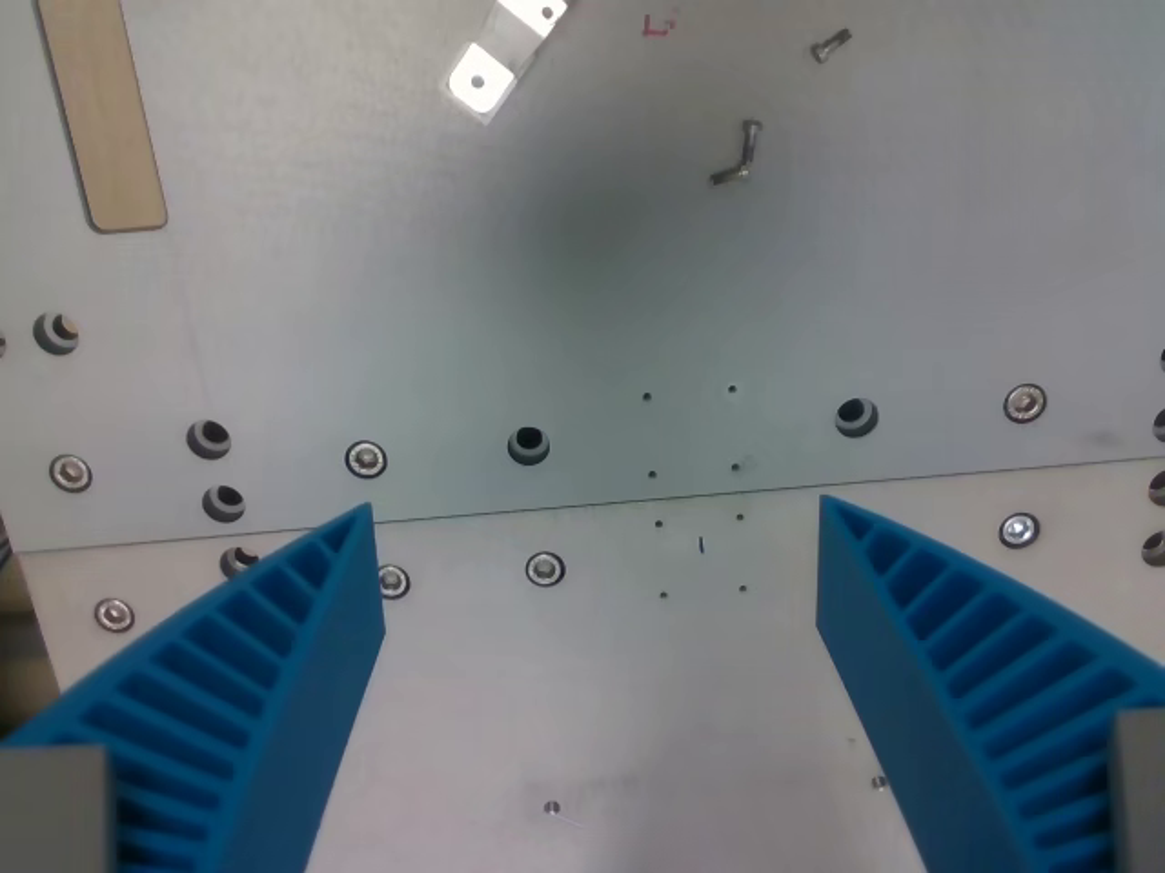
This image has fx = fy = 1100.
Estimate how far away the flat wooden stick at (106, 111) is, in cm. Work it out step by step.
True span ≈ 2.4 cm
Edge pixels: (65, 122), (143, 103)
Span in pixels = sqrt((143 - 65)^2 + (122 - 103)^2) = 80 px
Depth = focal length * true span / span in pixels = 1100 * 2.4 / 80 = 33.0 cm
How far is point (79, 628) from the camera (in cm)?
40.2
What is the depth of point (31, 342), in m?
0.359
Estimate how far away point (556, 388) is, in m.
0.370
